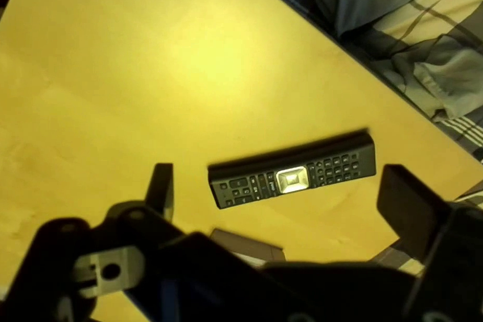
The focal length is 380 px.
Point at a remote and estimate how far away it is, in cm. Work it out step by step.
Position in the image: (328, 162)
Edges: (211, 188), (374, 152)
Size in pixels = √((374 - 211)² + (188 - 152)²) = 167 px
Actual size ≈ 18.2 cm
Depth = focal length · actual size / size in pixels = 380 · 18.2 / 167 = 41.4 cm
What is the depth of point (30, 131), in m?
0.426
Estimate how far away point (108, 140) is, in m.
0.434
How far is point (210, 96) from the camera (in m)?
0.405
